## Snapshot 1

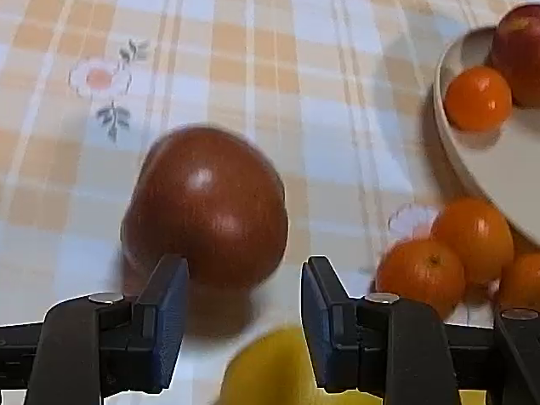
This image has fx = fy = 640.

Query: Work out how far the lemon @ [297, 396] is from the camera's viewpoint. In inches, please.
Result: 6.8 inches
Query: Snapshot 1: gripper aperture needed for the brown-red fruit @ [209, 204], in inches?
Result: 2.2 inches
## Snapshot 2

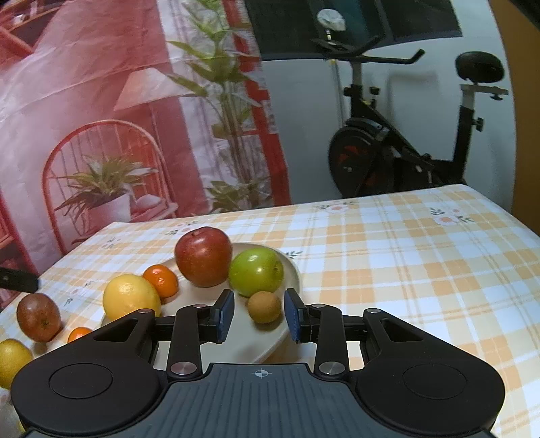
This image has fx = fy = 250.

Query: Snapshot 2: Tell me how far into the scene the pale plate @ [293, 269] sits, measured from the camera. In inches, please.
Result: 8.4 inches
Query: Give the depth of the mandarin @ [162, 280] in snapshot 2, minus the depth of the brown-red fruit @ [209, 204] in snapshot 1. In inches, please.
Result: 1.6 inches
